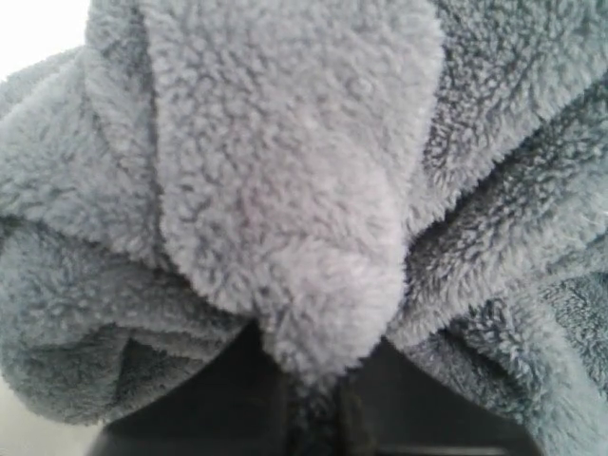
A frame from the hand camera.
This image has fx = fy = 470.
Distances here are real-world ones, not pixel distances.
the spot at [533, 298] → the spot at [376, 398] length	2.7 inches
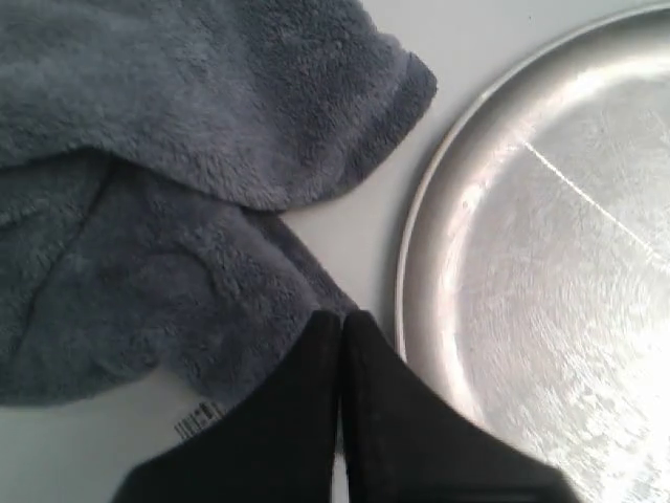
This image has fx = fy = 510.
the spot at [58, 206] → the towel located at [156, 157] length	1.9 inches
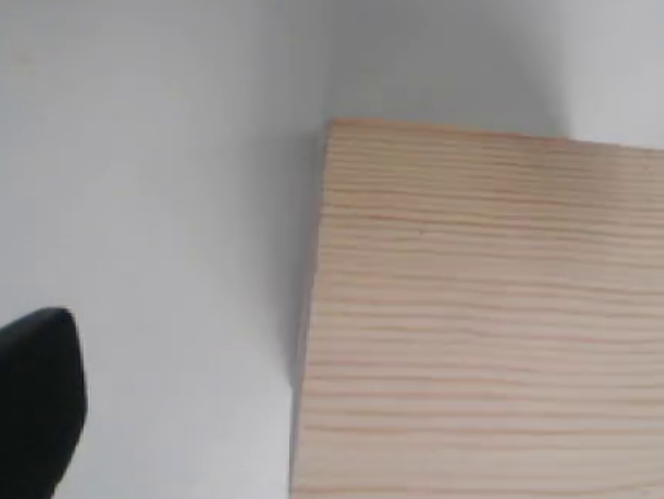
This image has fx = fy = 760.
the spot at [164, 299] → the wooden cube located at [499, 332] length	4.5 inches
